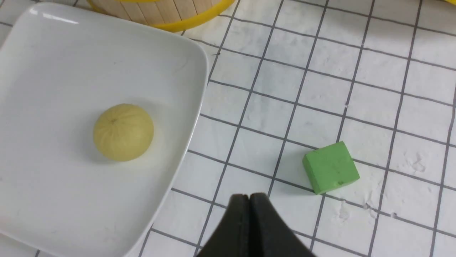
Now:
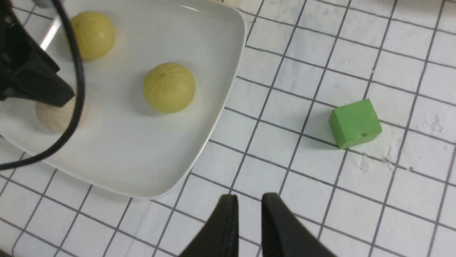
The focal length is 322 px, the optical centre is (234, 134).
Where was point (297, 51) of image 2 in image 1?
[265, 85]
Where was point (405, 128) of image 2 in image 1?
[385, 169]
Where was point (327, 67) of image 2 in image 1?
[297, 103]
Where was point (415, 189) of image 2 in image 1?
[400, 238]
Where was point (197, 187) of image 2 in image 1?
[159, 245]
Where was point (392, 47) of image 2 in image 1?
[365, 79]
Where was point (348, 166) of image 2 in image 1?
[326, 214]
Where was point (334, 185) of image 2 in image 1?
[312, 237]
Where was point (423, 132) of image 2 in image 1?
[405, 173]
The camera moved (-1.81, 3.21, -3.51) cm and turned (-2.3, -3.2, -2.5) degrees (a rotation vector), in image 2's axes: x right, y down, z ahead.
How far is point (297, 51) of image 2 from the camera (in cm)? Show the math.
Match in image 1: (265, 85)
Lens distortion: small
Corrected for the turn = (265, 85) rotated by (2.3, 3.2, 2.5) degrees = (286, 73)
Parallax in y = 73 - 51 = 22 px
Pixels from centre = 73 - 134 = -61 px
Depth = (focal length * move down - pixels from centre * move ahead) / parallax = (322 * 3.21 - (-61) * (-3.51)) / 22 = (1033.62 - 214.11) / 22 = 819.51 / 22 = 37.3 cm
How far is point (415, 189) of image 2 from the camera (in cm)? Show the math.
Match in image 1: (400, 238)
Lens distortion: small
Corrected for the turn = (400, 238) rotated by (2.3, 3.2, 2.5) degrees = (417, 234)
Parallax in y = 234 - 189 = 45 px
Pixels from centre = 234 - 134 = 100 px
Depth = (focal length * move down - pixels from centre * move ahead) / parallax = (322 * 3.21 - 100 * (-3.51)) / 45 = (1033.62 - (-351)) / 45 = 1384.62 / 45 = 30.8 cm
